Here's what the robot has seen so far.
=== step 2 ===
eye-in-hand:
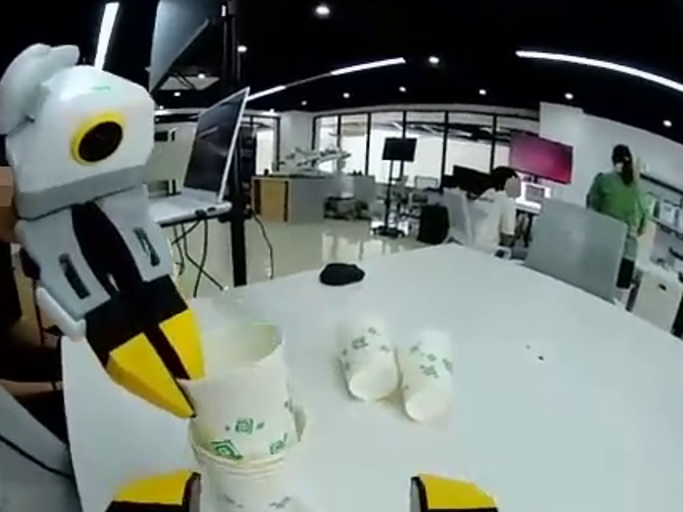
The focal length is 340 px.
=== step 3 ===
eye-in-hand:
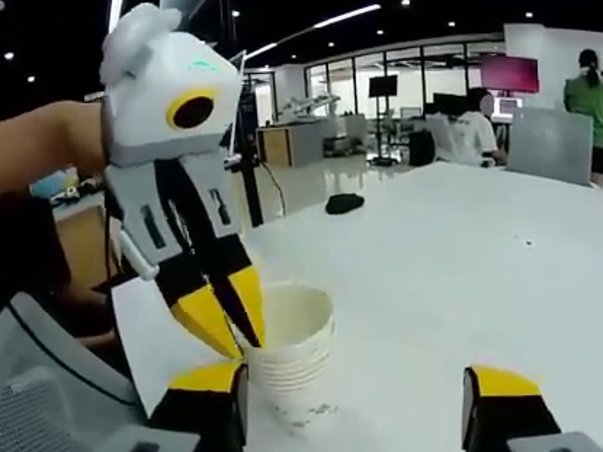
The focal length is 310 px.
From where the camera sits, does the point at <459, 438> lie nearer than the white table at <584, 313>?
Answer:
yes
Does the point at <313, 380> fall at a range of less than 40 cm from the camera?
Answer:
yes
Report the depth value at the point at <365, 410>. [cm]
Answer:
23.3 cm
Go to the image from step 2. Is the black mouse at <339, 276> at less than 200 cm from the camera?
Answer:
yes
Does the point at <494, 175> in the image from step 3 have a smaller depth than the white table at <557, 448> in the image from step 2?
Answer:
no
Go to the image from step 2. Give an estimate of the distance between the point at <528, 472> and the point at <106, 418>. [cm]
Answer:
44.3 cm
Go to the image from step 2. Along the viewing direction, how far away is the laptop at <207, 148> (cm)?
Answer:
73.2 cm
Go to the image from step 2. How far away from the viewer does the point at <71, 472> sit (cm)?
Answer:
18.6 cm
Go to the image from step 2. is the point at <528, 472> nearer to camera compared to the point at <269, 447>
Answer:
no
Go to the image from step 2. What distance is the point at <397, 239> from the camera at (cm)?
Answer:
460.0 cm
